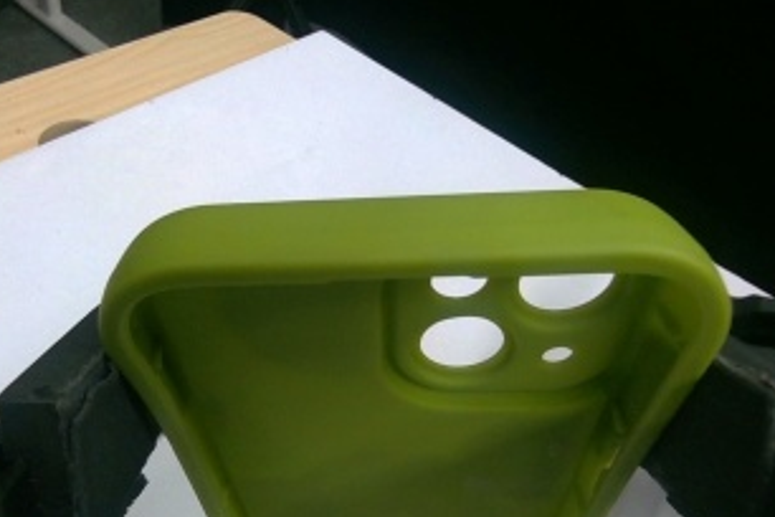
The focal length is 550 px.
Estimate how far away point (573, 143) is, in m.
0.872
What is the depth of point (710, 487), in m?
0.073
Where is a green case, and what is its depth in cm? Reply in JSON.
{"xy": [393, 467], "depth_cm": 9.7}
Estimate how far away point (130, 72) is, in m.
0.436
